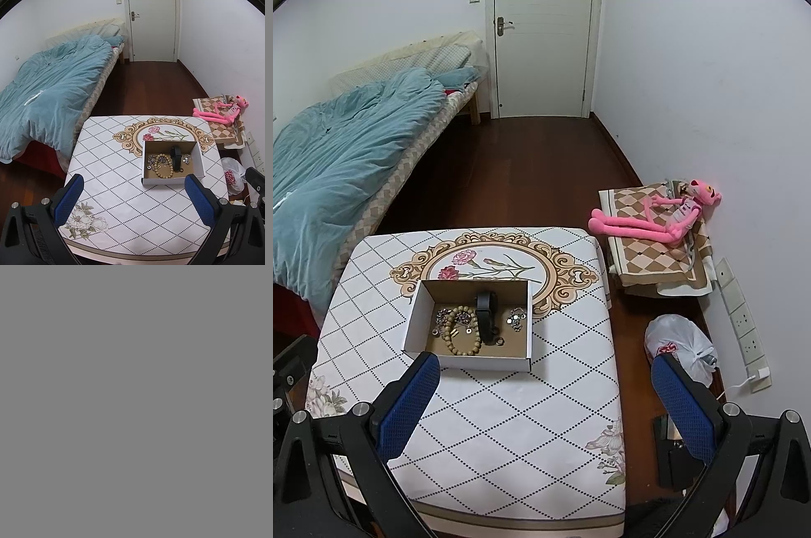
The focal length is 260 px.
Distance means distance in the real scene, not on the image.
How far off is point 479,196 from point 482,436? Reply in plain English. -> The 3D distance between point 482,436 and point 479,196 comes to 125.1 cm.
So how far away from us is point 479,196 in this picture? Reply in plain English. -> The depth of point 479,196 is 134.3 cm.
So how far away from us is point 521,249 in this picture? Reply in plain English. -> The distance between the lens and point 521,249 is 50.5 cm.
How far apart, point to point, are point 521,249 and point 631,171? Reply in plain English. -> A straight line from point 521,249 to point 631,171 would be 123.0 cm long.
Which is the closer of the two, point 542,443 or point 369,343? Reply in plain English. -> Looking at point 542,443 and point 369,343, what sits nearer the lens is point 542,443.
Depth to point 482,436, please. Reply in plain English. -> From where the picture was taken, point 482,436 is about 29.7 cm away.
